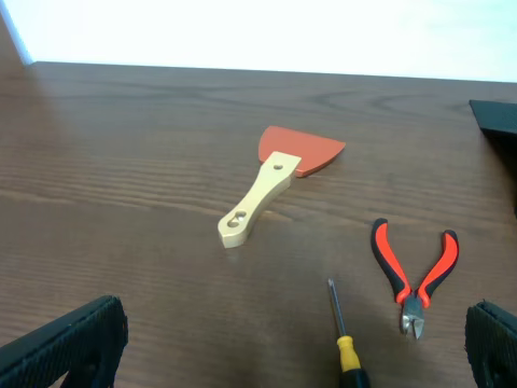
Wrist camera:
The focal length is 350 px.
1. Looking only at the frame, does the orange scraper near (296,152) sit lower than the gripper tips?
no
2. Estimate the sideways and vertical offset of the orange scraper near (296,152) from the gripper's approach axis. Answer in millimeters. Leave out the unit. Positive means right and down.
-1, 56
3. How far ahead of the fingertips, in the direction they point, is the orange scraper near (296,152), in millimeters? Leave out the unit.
297
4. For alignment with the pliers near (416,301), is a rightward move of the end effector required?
yes
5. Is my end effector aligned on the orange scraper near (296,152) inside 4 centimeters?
no
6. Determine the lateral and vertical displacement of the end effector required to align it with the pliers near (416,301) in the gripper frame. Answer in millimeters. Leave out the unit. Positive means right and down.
87, 108
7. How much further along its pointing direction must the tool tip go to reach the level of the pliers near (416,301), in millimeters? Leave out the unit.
123
